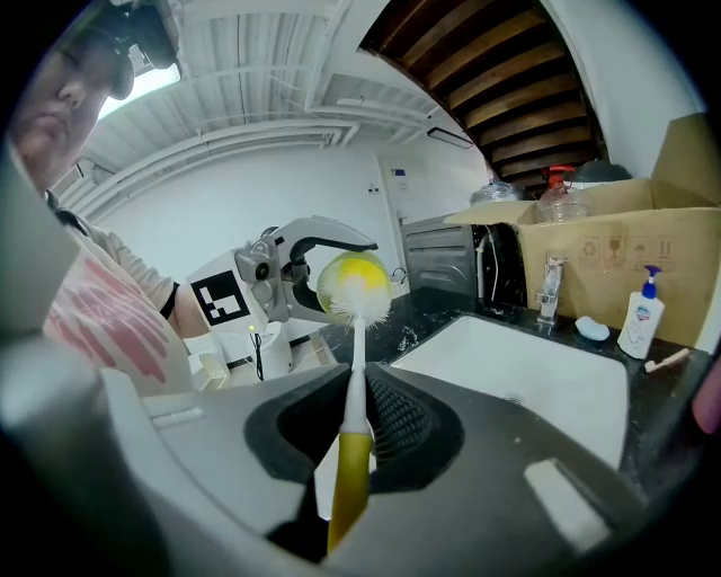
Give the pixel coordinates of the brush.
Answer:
[355,397]

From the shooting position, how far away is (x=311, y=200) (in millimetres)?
2009

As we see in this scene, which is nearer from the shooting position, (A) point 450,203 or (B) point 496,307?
(B) point 496,307

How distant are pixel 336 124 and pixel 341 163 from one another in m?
0.573

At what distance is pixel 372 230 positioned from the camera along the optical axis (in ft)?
7.695

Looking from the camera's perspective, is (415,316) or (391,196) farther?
(391,196)

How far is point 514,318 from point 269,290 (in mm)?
553

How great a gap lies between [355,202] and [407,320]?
2.100 meters

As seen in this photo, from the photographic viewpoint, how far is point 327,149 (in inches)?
77.99

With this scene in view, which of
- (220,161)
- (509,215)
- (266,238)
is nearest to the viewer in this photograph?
(266,238)

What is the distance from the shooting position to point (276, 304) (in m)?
0.192

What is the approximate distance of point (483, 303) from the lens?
1.555ft

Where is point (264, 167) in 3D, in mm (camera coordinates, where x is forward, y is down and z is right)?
(1743, -1430, -1205)

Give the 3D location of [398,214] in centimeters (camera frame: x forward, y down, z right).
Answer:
(245.9, -100.7, 58.0)

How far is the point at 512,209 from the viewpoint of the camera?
1.512 ft

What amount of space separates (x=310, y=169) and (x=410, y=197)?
1.562m

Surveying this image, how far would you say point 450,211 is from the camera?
2.818 m

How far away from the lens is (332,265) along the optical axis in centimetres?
17.0
